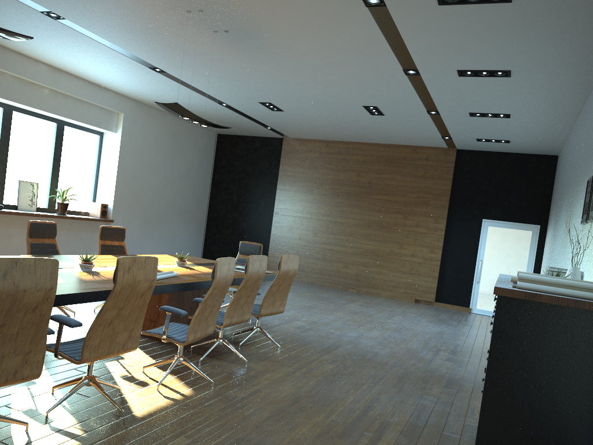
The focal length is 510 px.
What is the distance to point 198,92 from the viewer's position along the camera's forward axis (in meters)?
9.80

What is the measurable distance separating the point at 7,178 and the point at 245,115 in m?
4.87

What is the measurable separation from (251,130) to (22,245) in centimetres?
618

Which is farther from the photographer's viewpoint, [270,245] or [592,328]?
[270,245]

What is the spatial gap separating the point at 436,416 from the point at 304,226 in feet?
30.0

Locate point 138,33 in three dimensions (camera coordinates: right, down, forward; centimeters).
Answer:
(-211, -283, 683)

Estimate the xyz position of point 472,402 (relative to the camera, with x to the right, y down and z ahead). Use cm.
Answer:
(169, 151, 494)

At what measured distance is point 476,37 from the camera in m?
5.50

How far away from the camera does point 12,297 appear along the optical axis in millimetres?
2632

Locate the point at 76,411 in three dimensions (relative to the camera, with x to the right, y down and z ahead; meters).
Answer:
(-1.52, 1.14, 3.54)

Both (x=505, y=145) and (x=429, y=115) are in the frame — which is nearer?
(x=429, y=115)

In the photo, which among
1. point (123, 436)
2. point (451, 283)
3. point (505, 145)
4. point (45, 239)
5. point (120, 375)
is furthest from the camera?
point (451, 283)

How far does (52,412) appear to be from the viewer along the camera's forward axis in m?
3.48

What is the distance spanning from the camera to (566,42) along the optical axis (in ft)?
17.4

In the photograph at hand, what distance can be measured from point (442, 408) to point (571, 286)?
68.5 inches

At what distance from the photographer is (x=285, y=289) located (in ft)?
20.0

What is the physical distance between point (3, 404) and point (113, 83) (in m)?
7.86

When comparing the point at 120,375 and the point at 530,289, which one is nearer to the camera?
the point at 530,289

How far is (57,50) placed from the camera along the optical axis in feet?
26.8

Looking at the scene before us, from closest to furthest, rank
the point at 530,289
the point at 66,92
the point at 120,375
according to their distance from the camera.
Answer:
the point at 530,289, the point at 120,375, the point at 66,92

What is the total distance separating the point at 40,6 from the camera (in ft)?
20.7

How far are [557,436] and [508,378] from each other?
0.46 metres

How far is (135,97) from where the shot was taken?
11.0 metres
